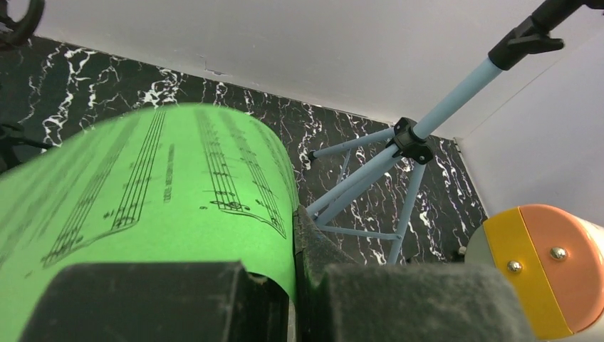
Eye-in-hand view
Input: is pixel column 389, row 243 closer than 130 centimeters to the camera
Output: yep
Input: how far away is pixel column 128, row 101 from pixel column 407, row 48
No need to be exact.
Output: 60 centimeters
Input: Under 100 centimeters from the camera, pixel column 407, row 48?
Output: yep
